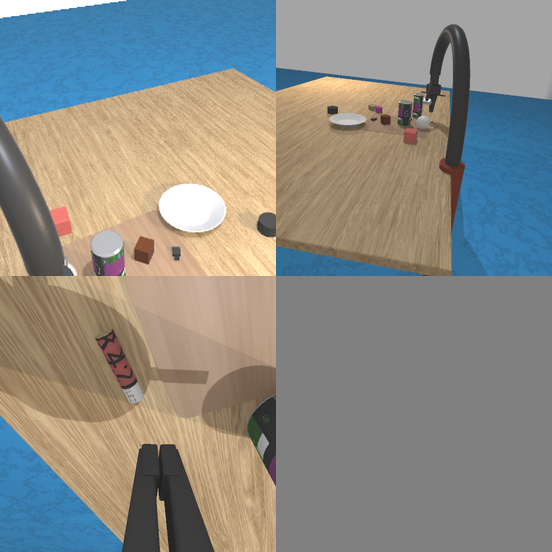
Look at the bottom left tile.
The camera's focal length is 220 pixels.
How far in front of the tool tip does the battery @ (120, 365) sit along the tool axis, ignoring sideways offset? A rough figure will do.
48 mm

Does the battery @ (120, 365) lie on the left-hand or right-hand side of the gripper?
Left

